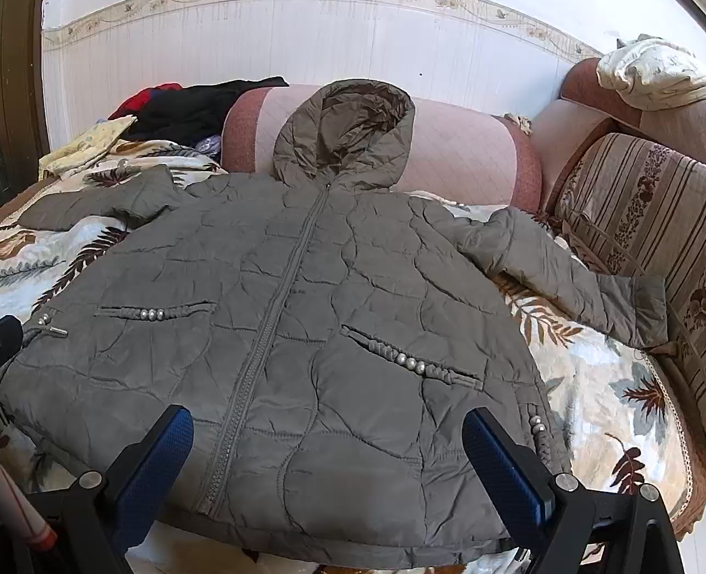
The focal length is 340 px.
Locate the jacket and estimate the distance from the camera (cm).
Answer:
[307,307], 33.6 cm

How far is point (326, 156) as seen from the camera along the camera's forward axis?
0.671 metres

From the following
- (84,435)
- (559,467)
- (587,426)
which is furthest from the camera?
(587,426)

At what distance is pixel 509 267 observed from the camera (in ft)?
1.403

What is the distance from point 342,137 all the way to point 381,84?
0.476 feet

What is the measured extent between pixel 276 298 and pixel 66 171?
799 millimetres

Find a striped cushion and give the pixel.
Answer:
(664, 263)

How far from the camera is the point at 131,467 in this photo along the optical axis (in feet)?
0.210

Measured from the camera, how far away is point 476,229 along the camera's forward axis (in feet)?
1.586

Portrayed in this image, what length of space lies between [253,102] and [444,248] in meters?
0.600

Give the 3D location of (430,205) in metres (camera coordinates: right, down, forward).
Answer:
(0.143, -0.150, 0.599)

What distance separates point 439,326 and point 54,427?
36.6 centimetres

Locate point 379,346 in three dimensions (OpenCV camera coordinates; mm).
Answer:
(24, 53, 301)

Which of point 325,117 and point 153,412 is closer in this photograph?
point 153,412

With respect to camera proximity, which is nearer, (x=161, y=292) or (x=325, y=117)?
(x=161, y=292)

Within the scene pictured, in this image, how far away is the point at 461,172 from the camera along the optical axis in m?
0.736

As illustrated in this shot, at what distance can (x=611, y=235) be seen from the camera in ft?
1.849

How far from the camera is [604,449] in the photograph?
251mm

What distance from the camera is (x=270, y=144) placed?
2.330ft
